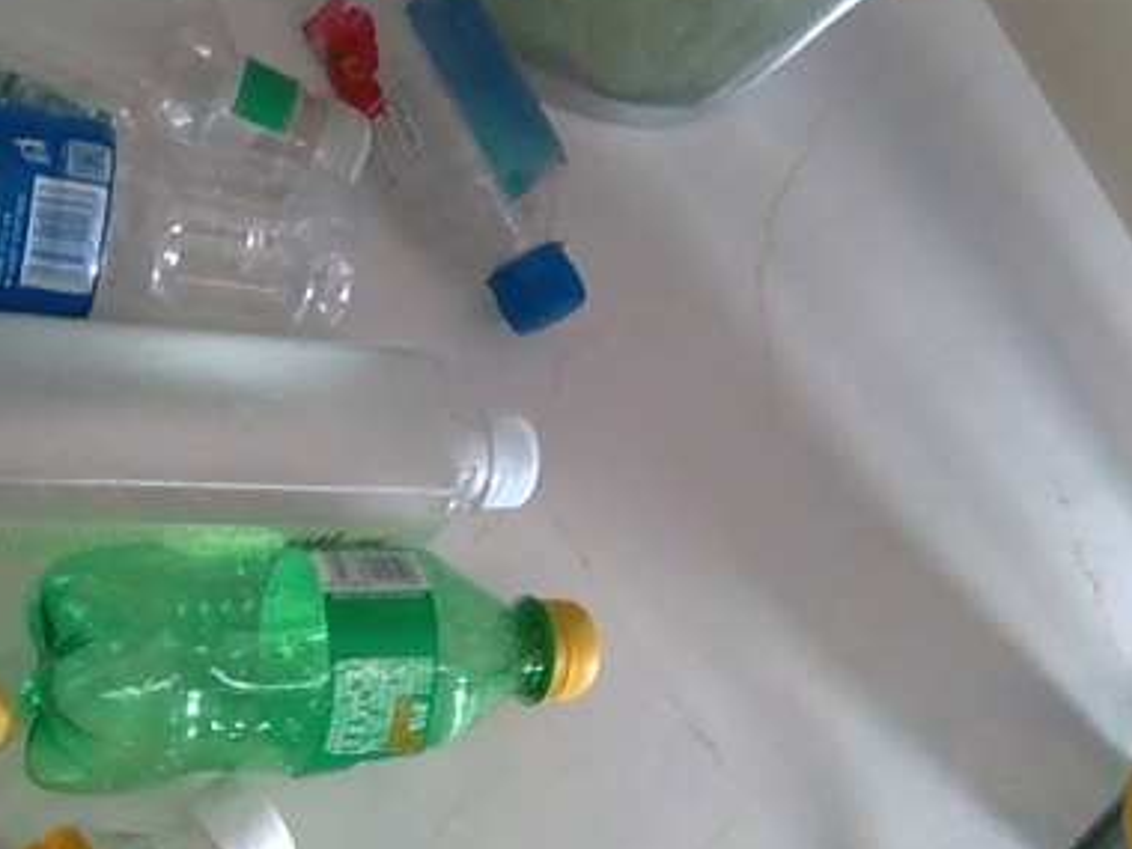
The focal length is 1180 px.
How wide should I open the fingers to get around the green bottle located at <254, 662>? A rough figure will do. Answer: 56 millimetres
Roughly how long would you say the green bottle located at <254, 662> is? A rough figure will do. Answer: 159 millimetres
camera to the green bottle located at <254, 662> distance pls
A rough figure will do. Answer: 293 millimetres
